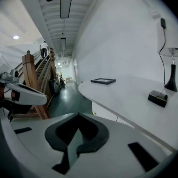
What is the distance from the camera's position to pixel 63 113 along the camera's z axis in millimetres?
1067

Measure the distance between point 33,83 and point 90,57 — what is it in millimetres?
1351

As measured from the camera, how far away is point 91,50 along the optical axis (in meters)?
1.116

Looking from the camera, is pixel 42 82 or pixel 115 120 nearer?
pixel 115 120

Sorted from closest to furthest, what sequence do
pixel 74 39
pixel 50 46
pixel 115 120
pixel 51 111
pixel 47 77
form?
pixel 115 120, pixel 51 111, pixel 47 77, pixel 50 46, pixel 74 39

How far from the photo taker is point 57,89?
6.654ft

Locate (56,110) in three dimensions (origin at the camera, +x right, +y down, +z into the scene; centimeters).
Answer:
(-78.7, 56.7, 110.8)

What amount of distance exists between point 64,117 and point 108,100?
0.425 feet

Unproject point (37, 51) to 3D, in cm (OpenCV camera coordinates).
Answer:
(-362.4, -283.0, 222.3)

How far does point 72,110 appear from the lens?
1.190 m

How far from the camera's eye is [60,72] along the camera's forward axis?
3.633m

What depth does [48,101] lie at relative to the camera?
1.232 metres

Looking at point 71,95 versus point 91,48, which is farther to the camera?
point 71,95

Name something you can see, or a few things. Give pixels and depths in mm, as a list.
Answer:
- knob (94, 113): 324 mm

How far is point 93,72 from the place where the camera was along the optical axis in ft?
4.234

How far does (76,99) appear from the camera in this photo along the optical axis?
1705 millimetres

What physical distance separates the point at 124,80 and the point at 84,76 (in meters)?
1.718

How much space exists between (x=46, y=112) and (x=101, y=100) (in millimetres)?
1143
